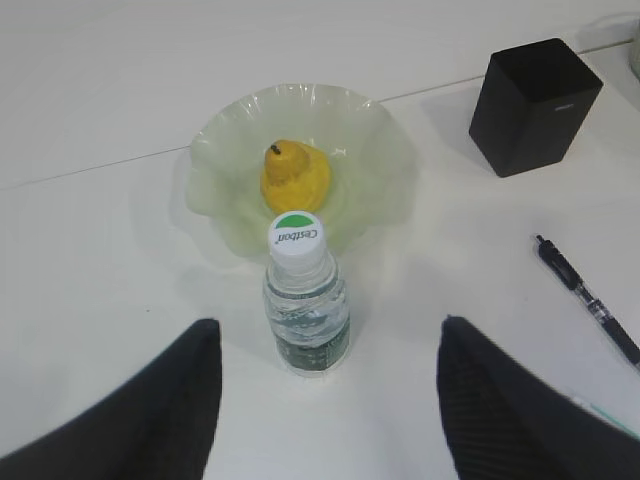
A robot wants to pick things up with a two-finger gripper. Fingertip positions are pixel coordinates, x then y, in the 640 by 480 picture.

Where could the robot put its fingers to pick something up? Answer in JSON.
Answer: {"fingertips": [[254, 282], [349, 266]]}

